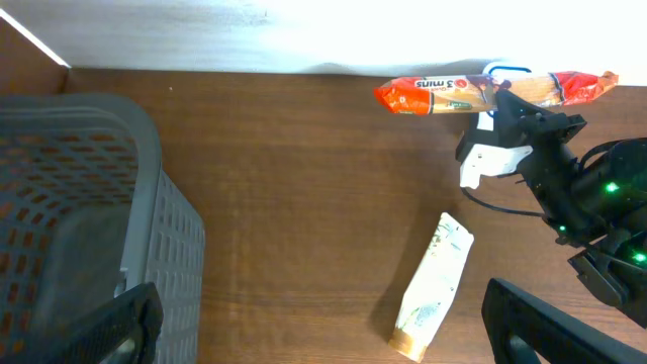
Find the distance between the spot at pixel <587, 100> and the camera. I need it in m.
about 0.510 m
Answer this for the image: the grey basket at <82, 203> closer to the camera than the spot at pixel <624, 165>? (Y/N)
N
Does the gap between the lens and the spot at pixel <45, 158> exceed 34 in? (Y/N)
N
